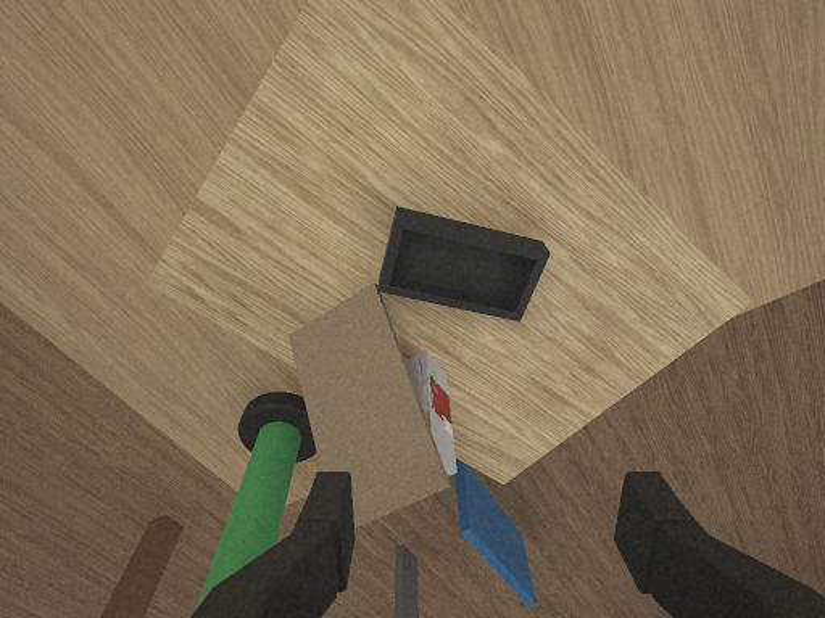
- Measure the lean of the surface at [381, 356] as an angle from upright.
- 35 deg
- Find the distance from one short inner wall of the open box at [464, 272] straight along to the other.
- 4.5 inches
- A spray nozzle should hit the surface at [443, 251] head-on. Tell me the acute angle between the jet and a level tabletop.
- 90 deg
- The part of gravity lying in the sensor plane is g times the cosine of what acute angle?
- 58 deg
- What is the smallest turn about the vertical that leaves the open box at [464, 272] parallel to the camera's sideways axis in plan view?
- 14 deg
